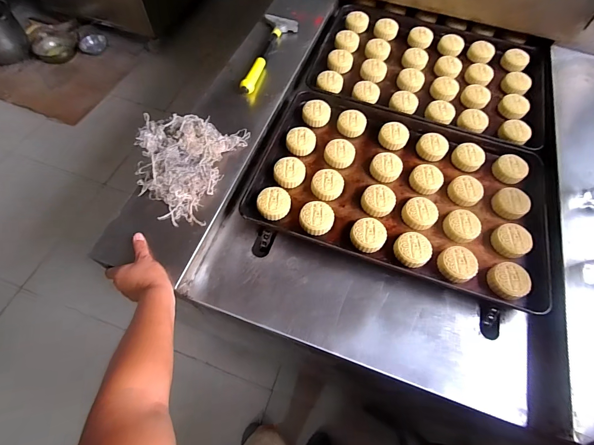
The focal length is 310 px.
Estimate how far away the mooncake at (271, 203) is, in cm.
63.6
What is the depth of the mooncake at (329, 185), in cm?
67.0
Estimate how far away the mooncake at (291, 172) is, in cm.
67.3
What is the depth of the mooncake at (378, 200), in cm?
65.6
